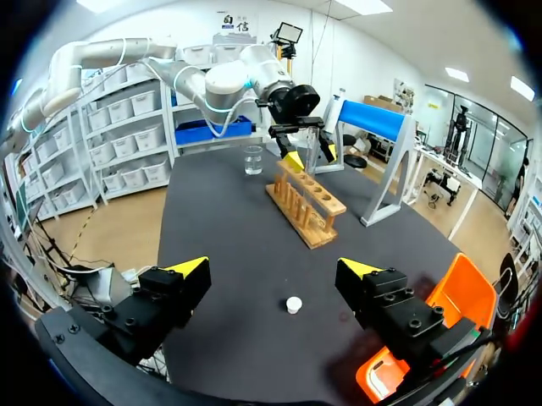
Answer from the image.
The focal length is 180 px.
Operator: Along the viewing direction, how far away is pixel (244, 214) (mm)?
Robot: 427 mm.
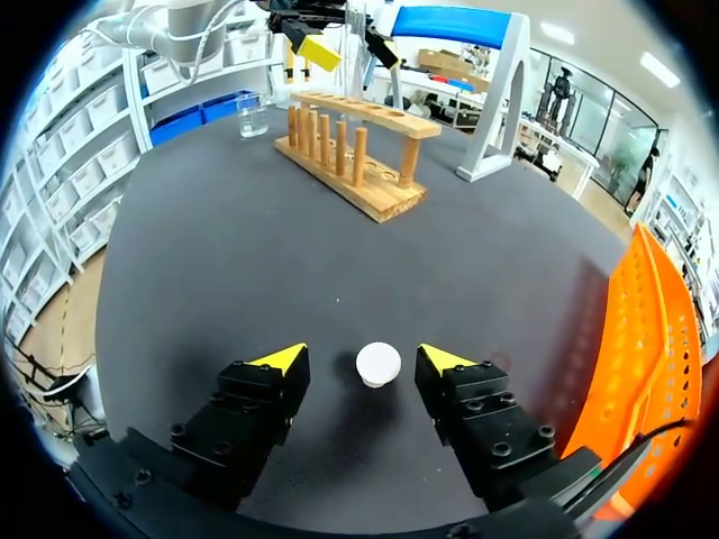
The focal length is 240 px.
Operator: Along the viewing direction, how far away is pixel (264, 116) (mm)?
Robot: 367 mm.
